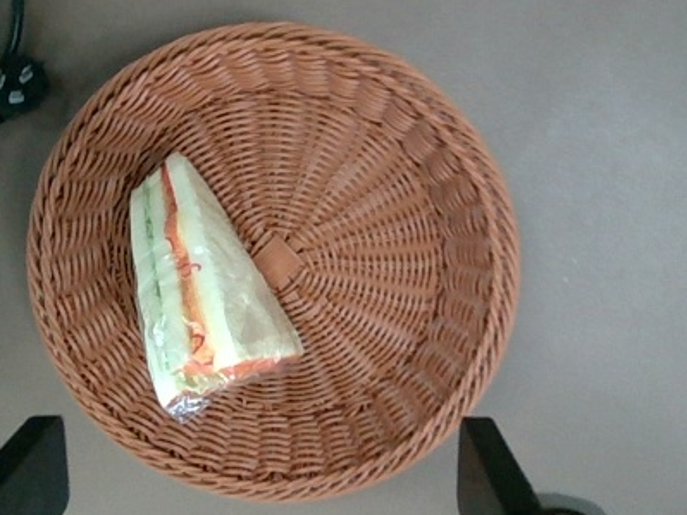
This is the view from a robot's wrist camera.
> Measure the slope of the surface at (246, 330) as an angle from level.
approximately 82 degrees
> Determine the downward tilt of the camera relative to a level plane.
approximately 75 degrees
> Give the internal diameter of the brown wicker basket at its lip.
approximately 27.3 cm
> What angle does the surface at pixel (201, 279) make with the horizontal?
approximately 47 degrees
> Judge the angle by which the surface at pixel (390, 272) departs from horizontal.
approximately 8 degrees
